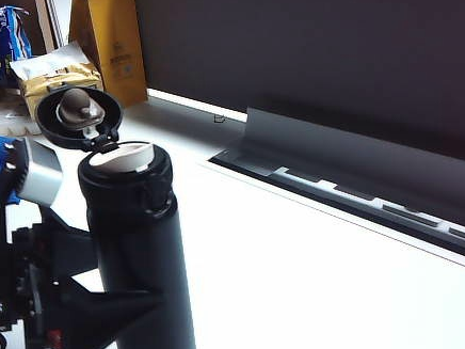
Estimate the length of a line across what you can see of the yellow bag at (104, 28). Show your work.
True size: about 13.9 cm
Endpoints: (69, 34), (138, 24)
Apparent size = sqrt((138 - 69)^2 + (34 - 24)^2) = 70 px
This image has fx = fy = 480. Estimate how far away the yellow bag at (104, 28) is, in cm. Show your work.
Distance from the camera = focal length * true size / apparent size = 480 * 13.9 / 70 = 95.3 cm
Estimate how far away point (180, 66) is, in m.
0.877
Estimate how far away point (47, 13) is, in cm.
99.3
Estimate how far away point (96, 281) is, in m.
0.525
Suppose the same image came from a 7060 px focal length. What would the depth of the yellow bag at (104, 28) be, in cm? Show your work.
Distance from the camera = focal length * true size / apparent size = 7060 * 13.9 / 70 = 1401.9 cm
